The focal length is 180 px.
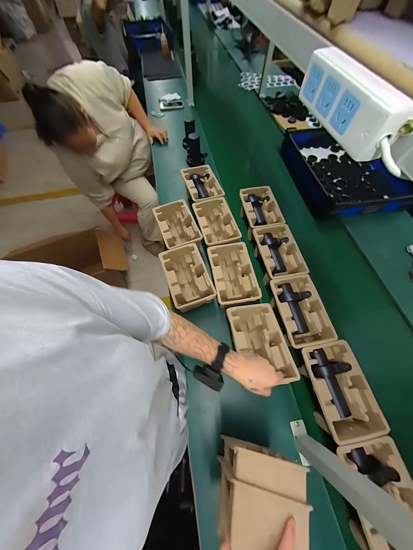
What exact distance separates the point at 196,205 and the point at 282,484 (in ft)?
2.734

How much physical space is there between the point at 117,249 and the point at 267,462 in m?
1.524

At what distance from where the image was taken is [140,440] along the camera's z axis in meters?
0.218

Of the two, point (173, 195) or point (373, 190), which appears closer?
point (373, 190)

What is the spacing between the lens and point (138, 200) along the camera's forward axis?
119.8cm

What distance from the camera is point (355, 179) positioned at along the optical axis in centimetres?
94.7

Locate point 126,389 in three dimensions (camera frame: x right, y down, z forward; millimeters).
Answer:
(-95, 136, 214)

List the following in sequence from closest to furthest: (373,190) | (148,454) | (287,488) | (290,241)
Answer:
1. (148,454)
2. (287,488)
3. (290,241)
4. (373,190)

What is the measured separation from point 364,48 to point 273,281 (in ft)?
1.681

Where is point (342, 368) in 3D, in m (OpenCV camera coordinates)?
(0.390, 0.270, 0.520)

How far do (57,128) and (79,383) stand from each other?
966mm

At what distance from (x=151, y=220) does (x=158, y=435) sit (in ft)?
4.058

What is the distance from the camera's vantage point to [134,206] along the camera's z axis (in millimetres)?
1785

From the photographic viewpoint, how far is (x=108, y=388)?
0.641 feet

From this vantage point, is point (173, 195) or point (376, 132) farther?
point (173, 195)

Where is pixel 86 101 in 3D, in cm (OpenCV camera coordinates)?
(-50.5, -73.2, 76.3)

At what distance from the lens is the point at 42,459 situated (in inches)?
5.26

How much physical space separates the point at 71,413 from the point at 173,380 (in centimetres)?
27.4

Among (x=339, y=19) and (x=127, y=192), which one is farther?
(x=127, y=192)

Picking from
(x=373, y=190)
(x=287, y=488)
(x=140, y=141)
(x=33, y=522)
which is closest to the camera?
(x=33, y=522)

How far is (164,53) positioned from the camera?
165.5 cm

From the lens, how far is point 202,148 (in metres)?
0.952

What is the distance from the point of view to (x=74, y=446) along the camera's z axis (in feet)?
0.500
